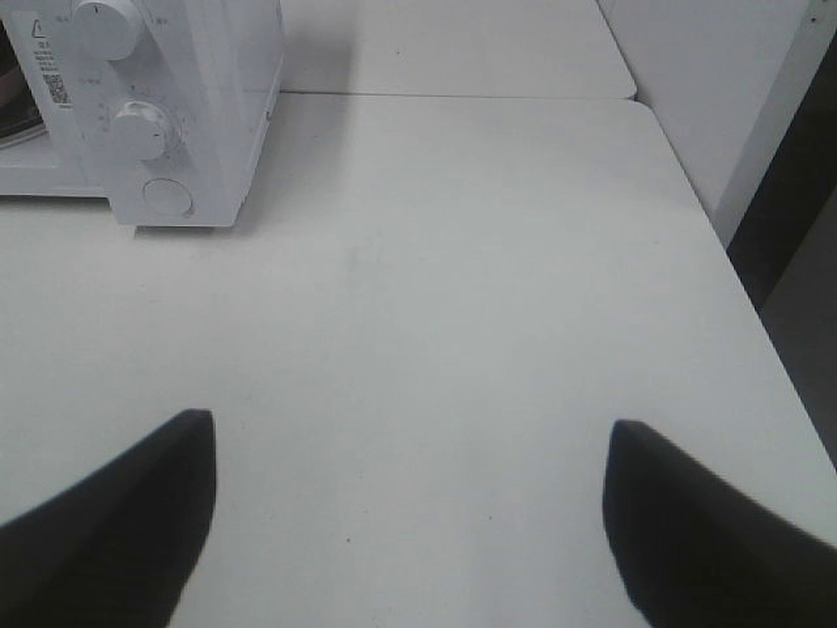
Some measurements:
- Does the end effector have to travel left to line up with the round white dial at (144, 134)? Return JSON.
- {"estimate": true}
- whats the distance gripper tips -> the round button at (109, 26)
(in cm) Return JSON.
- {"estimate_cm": 37.7}
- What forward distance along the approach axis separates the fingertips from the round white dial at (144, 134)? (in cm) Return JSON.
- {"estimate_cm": 35.6}
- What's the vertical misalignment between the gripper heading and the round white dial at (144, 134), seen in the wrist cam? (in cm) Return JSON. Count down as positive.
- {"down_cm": -1.2}
